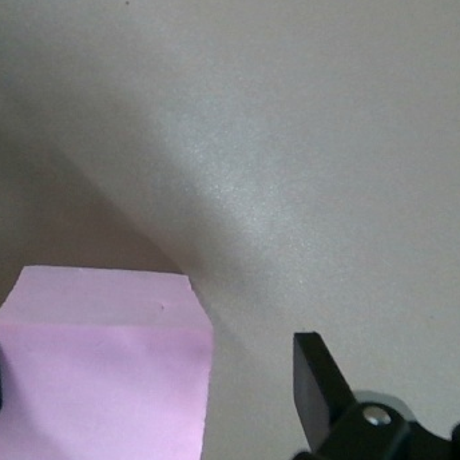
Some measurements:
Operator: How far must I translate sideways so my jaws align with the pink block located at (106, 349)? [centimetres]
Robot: left 1.1
